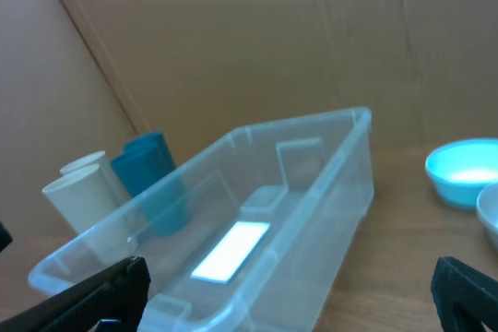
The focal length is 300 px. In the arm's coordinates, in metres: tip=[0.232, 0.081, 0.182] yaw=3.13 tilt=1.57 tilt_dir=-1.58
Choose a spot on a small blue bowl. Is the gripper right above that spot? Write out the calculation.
Small blue bowl: at (472, 162)
Going straight down, the gripper lands: below the image
Error right in the image ≈ 0.228 m
Error up in the image ≈ 0.337 m
Image right, in the arm's axes = (cos(yaw), sin(yaw)) = (cos(3.13), sin(3.13)) = (-1.000, 0.012)
Image up, in the arm's axes = (-sin(yaw), cos(yaw)) = (-0.012, -1.000)
Move = error right * image right + error up * image up = 0.228 * (-1.000, 0.012) + 0.337 * (-0.012, -1.000) = (-0.232, -0.334) m
New position = tip + move = (0.232, 0.081) + (-0.232, -0.334) = (0.000, -0.253) m
Distance to move = sqrt((-0.232)^2 + (-0.334)^2) = 0.407 m
Lined up (within 0.02 m)? 0.407 >= 0.02, so no
